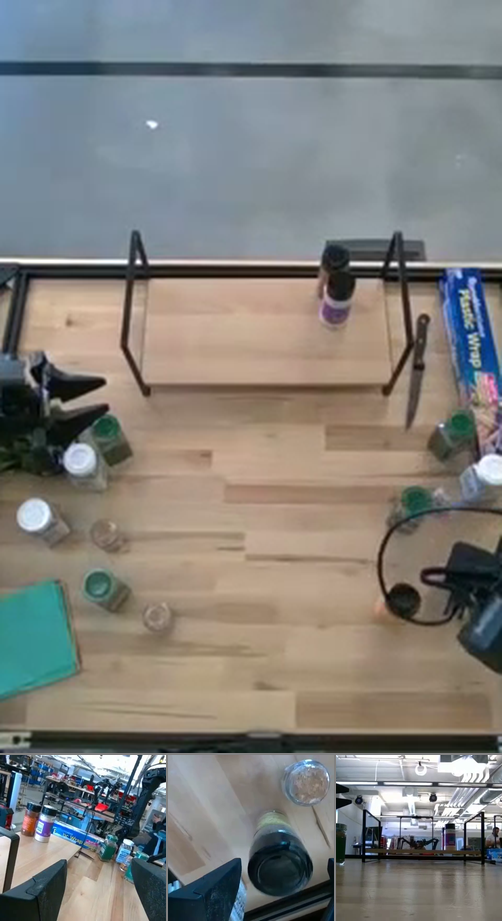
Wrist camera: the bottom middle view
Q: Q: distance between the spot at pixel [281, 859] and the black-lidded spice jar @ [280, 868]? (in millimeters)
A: 6 mm
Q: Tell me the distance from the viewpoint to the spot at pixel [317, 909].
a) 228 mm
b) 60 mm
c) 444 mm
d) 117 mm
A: a) 228 mm
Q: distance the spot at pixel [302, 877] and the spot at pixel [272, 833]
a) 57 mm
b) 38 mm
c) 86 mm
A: b) 38 mm
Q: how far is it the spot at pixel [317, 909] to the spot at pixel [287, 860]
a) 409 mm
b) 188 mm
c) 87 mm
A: b) 188 mm
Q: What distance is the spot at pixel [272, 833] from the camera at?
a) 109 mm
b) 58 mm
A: a) 109 mm
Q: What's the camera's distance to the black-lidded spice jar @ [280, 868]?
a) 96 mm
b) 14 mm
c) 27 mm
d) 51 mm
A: a) 96 mm
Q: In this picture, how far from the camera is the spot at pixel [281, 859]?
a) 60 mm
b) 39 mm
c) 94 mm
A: c) 94 mm
